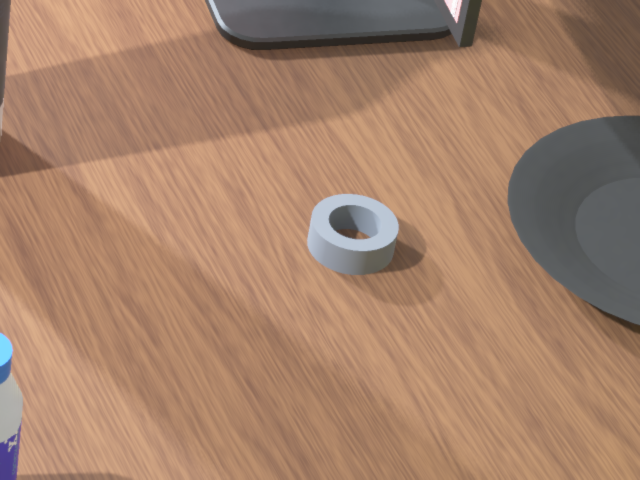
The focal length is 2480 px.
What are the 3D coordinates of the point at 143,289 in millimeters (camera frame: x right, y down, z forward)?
(-102, 29, 1437)

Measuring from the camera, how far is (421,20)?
166.8 cm

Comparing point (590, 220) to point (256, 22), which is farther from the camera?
point (256, 22)

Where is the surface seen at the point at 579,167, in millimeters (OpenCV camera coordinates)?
(164, -46, 1567)

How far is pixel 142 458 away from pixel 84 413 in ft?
0.147

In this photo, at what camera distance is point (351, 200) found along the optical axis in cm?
149.6

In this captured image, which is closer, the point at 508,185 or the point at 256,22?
the point at 508,185

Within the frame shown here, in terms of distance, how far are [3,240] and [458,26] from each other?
0.294 metres

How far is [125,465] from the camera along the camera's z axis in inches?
52.27

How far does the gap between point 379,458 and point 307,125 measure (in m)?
0.295

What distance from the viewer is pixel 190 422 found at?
53.52 inches

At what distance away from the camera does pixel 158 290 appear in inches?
56.63

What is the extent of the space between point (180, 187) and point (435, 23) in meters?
0.251

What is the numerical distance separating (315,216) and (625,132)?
0.773ft

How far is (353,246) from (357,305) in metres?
0.036

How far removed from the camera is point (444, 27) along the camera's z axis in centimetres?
166.6

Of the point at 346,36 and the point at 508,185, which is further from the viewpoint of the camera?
the point at 346,36

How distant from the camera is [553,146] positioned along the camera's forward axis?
1.569m

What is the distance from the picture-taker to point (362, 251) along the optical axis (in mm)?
1462

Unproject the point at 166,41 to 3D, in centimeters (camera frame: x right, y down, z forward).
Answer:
(-10.1, -13.0, 162.6)

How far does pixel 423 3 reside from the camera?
168.4 centimetres
